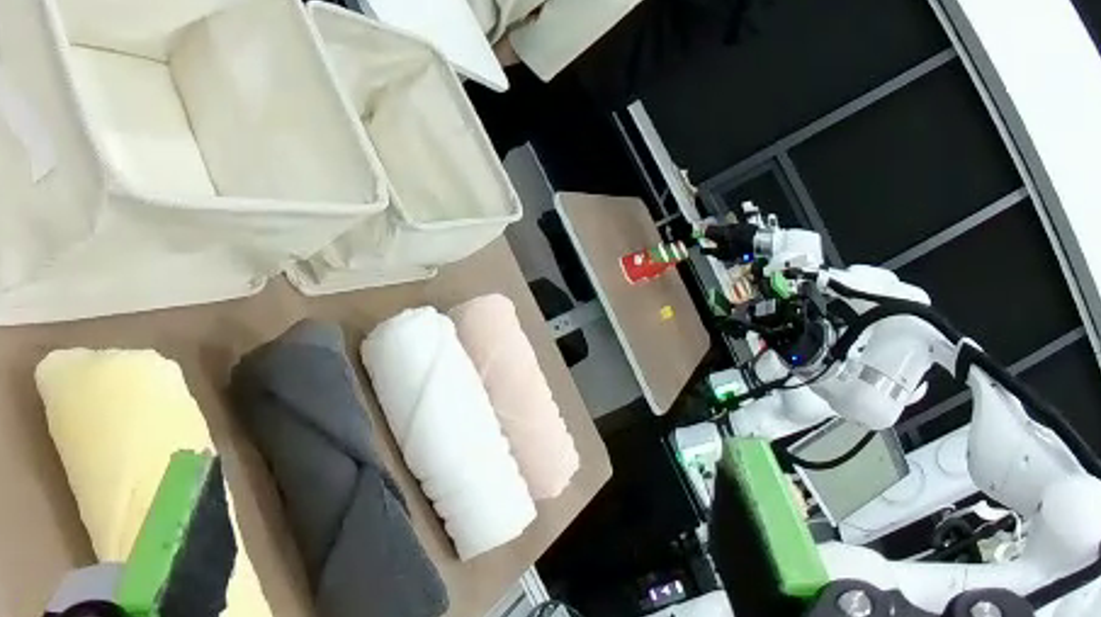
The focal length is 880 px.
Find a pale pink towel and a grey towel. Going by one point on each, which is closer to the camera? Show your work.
Pale pink towel: at (550, 450), depth ≈ 89.3 cm
Grey towel: at (377, 586), depth ≈ 50.4 cm
Depths: 50.4 < 89.3
Answer: grey towel
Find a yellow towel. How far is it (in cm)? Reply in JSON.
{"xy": [117, 404], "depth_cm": 40.1}
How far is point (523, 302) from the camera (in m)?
1.177
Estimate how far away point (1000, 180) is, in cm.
385.2
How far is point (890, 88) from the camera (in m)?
4.028
